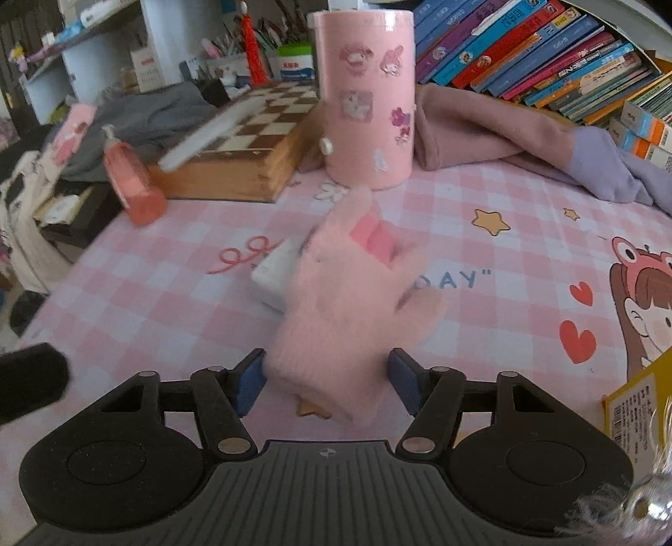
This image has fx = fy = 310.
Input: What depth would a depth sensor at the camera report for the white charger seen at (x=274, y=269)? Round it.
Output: Roughly 19 cm.
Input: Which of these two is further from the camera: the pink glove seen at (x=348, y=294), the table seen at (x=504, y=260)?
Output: That would be the table.
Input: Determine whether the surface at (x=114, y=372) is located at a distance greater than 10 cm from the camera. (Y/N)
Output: Y
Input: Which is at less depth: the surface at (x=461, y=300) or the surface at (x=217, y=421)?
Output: Going with the surface at (x=217, y=421).
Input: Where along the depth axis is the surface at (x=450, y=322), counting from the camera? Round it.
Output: 18 cm, roughly.
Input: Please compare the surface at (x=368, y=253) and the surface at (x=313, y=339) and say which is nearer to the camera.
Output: The nearer one is the surface at (x=313, y=339).
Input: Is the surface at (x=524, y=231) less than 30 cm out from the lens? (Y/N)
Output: Y
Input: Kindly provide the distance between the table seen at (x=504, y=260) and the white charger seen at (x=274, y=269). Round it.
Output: 17 cm or so.
